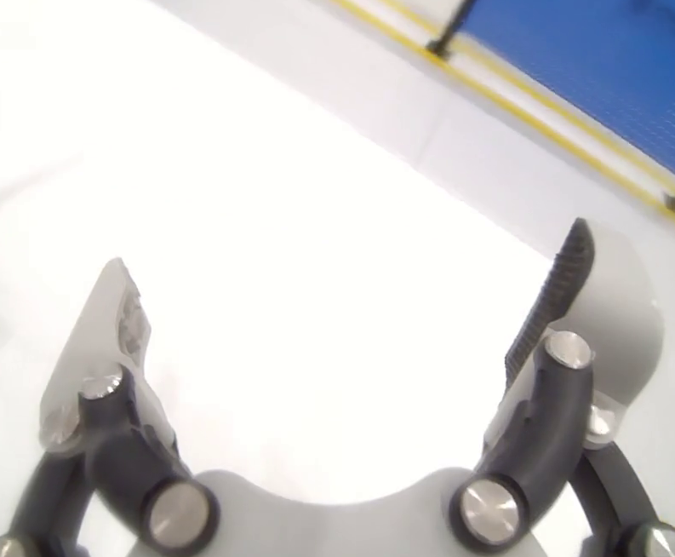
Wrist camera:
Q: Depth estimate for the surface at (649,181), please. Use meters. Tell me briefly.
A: That's 1.87 meters.
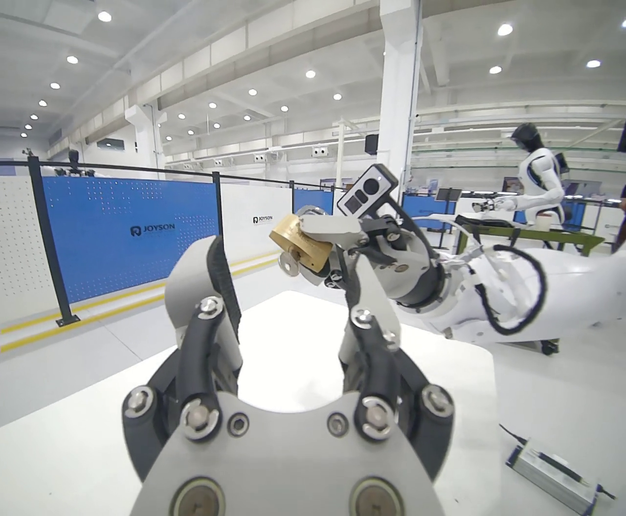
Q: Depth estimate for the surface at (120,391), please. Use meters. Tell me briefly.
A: That's 0.38 meters.
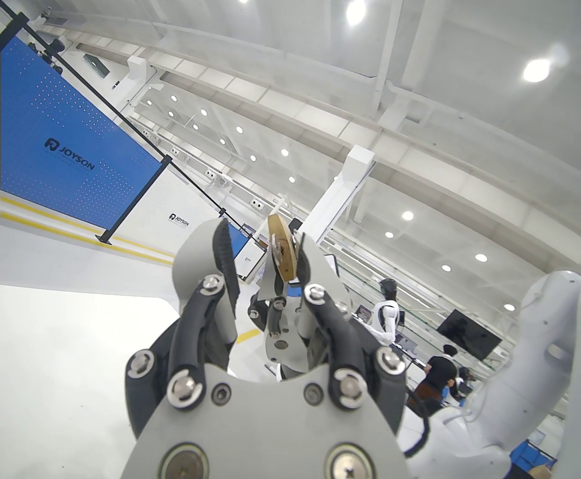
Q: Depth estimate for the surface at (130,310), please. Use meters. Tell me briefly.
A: That's 0.54 meters.
